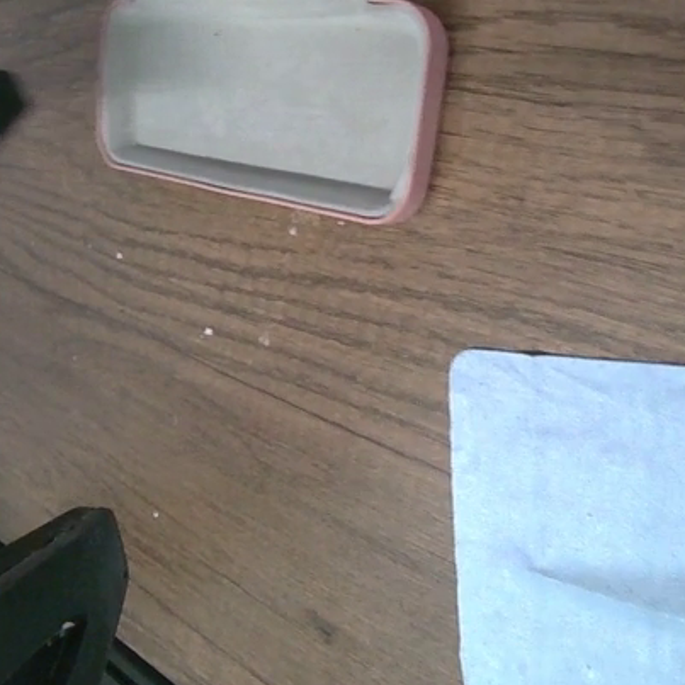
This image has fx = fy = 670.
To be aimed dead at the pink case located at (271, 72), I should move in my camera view up.
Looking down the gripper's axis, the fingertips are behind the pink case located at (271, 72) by 18.9 cm.
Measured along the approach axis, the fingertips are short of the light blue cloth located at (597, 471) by 8.7 cm.
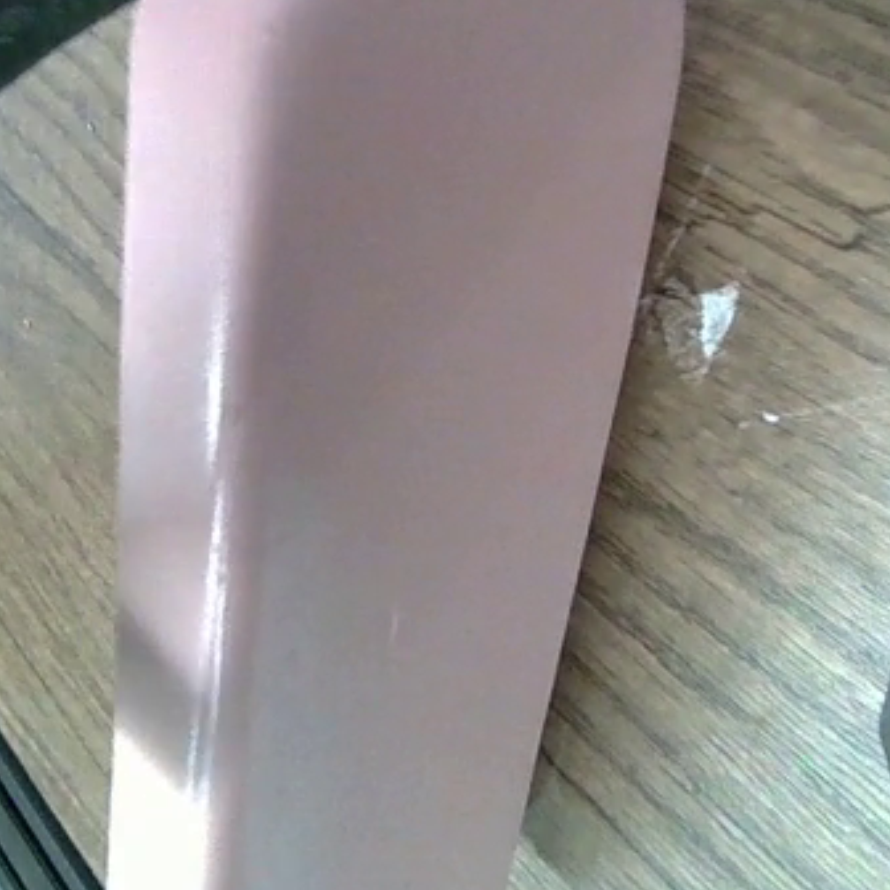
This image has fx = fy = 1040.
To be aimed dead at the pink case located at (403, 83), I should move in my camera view up.
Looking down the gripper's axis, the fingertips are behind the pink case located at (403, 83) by 2.3 cm.
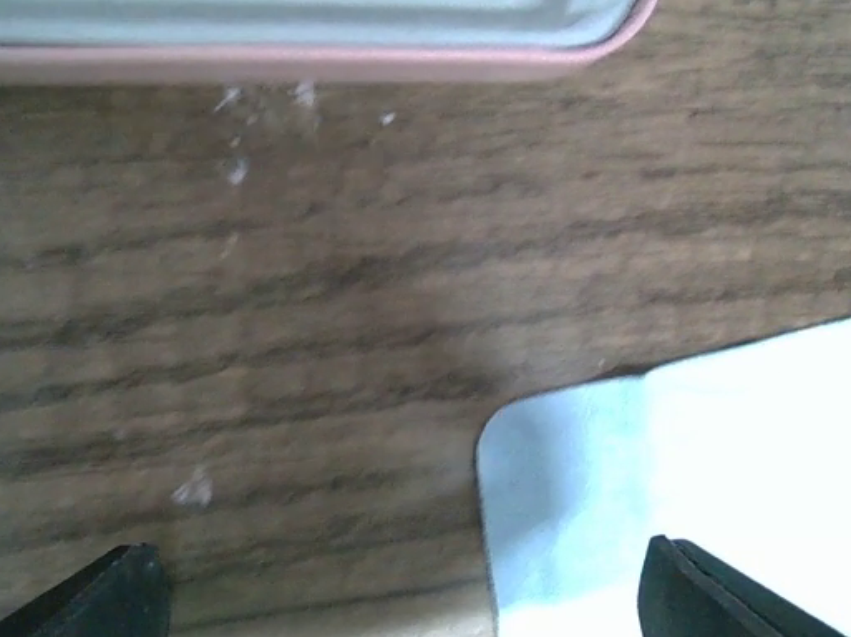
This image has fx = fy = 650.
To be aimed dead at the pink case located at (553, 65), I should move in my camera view up.
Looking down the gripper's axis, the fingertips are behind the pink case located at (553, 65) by 2.4 cm.
